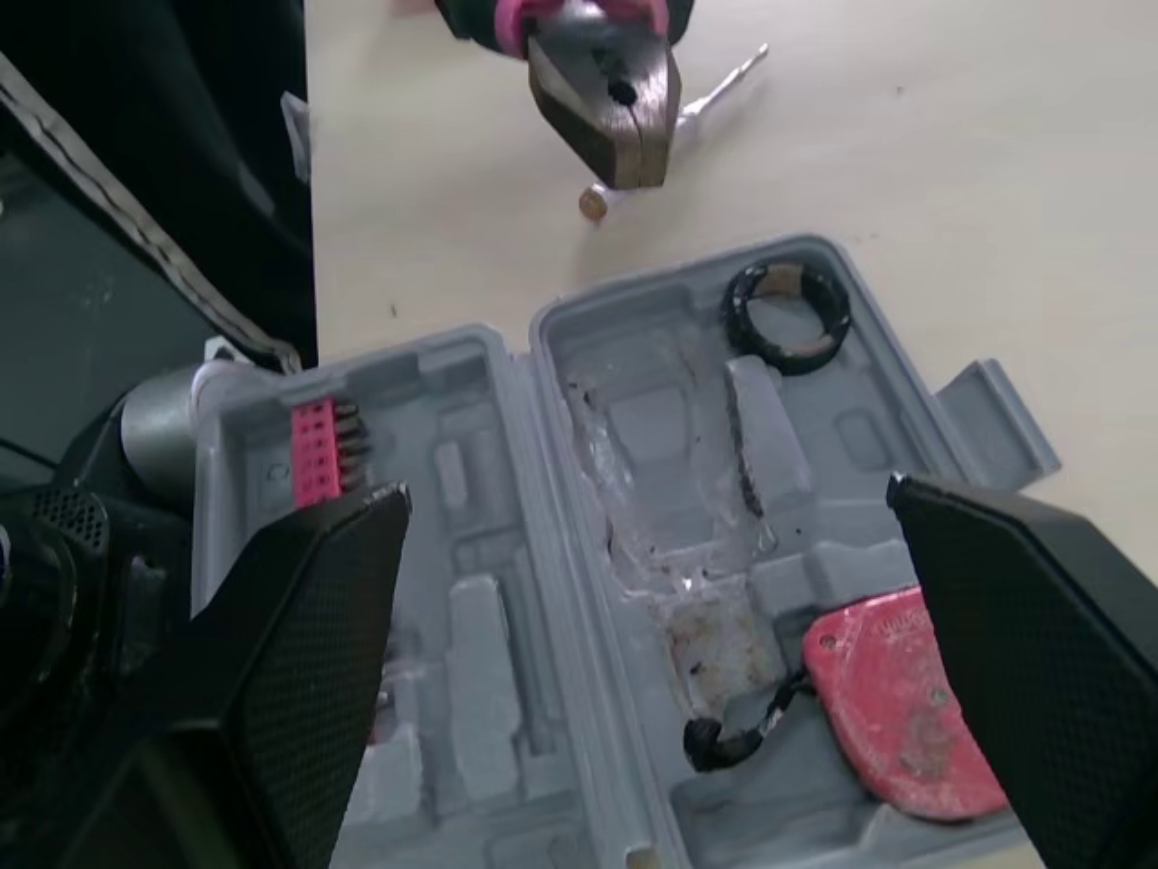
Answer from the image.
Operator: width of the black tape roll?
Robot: 5 cm.
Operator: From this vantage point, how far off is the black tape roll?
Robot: 26 cm.
